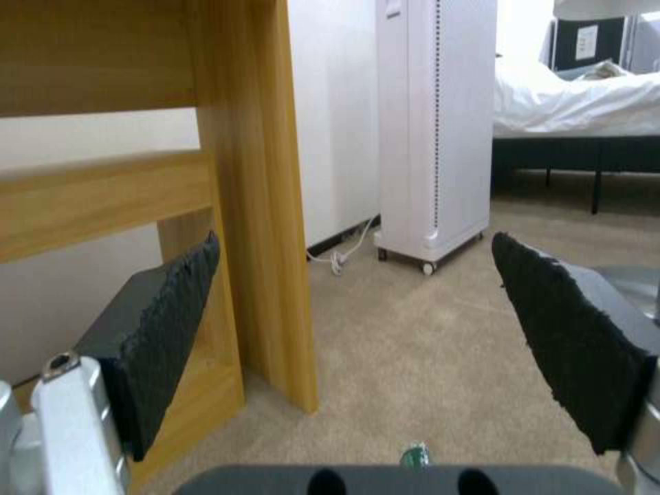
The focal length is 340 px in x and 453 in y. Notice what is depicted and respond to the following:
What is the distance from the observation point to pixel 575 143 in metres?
1.98

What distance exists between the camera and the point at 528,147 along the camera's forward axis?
2168mm

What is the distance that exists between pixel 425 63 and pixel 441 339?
71.8cm

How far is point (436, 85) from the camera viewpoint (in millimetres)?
1169

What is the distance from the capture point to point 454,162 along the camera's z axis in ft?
4.31

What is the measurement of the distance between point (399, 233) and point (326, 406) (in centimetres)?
75.8

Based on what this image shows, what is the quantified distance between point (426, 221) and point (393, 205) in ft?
0.53

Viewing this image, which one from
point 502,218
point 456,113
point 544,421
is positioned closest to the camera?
point 544,421

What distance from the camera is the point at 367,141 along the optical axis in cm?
187.8

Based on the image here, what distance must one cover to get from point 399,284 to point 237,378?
2.356 ft

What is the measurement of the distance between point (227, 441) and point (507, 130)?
85.39 inches

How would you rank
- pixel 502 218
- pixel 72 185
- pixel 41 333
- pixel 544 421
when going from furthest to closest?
pixel 502 218 → pixel 41 333 → pixel 544 421 → pixel 72 185

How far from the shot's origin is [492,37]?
1345 millimetres

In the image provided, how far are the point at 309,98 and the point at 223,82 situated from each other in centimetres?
84.7

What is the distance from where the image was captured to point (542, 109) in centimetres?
199.2

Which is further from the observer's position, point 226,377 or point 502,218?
point 502,218

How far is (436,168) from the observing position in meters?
1.24

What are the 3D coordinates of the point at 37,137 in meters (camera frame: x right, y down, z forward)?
(-0.766, -0.204, 0.856)

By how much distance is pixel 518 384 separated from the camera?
79.1 cm

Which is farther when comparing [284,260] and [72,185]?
[284,260]

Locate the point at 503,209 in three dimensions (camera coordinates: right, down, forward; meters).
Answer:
(1.099, -0.159, 2.098)

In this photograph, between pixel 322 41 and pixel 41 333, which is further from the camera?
pixel 322 41

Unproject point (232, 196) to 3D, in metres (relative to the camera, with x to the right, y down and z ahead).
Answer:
(-0.241, -0.086, 0.816)
